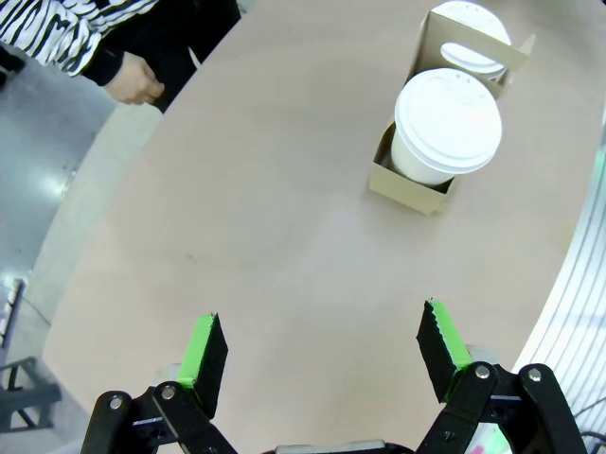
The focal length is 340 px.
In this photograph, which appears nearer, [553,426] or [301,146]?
[553,426]

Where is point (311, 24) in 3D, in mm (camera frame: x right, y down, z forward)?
(15, -329, 475)

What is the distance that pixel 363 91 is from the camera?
0.44 metres

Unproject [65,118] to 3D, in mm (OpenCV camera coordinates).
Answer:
(-1463, -700, 1684)

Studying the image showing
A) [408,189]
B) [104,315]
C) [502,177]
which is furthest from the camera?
[104,315]

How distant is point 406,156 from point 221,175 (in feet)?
0.86

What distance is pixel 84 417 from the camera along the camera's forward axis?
4.704 feet

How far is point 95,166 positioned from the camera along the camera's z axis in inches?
62.23

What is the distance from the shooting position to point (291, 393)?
0.39 metres

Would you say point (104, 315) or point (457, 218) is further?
point (104, 315)

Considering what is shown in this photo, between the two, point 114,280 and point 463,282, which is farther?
point 114,280

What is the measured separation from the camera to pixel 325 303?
403 mm

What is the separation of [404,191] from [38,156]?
7.423 ft

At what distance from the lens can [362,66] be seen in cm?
44.9

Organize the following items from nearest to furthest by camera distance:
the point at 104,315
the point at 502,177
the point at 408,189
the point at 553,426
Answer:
1. the point at 553,426
2. the point at 408,189
3. the point at 502,177
4. the point at 104,315

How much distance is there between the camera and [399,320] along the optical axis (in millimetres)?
387

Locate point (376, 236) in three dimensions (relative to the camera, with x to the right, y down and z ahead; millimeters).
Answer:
(89, 6, 407)

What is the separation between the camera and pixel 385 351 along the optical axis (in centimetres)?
38.3

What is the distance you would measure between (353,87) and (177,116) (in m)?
0.26

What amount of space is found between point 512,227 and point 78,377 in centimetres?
67.6

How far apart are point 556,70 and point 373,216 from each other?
0.41 m

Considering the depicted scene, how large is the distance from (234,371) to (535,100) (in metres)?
0.57

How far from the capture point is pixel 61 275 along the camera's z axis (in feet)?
5.00
